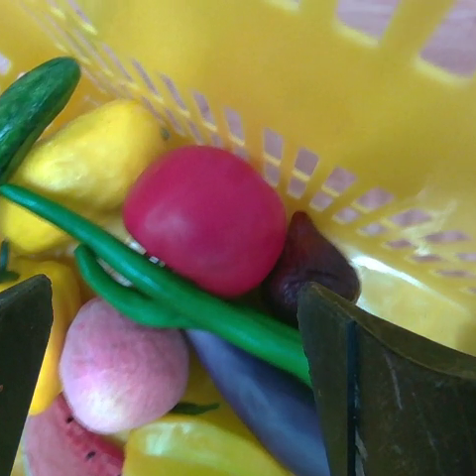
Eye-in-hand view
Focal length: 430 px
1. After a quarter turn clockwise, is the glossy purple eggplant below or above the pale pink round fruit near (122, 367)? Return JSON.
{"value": "below"}
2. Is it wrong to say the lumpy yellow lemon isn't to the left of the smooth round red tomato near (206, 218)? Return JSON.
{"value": "yes"}
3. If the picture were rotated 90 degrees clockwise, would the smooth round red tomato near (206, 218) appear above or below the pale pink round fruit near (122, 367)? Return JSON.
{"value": "below"}
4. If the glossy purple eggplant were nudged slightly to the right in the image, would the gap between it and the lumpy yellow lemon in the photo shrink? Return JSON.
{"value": "no"}
